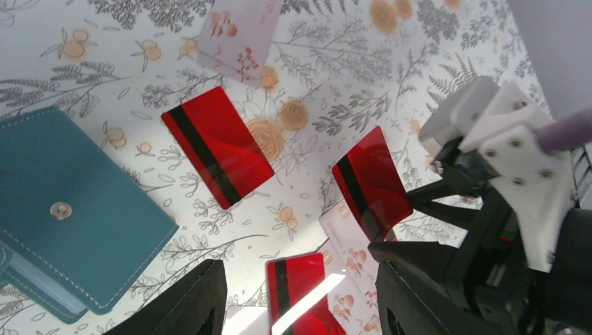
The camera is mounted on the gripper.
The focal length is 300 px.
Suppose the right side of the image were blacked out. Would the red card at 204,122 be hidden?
no

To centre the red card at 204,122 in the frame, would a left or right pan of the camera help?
left

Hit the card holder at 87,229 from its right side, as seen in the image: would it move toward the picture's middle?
no

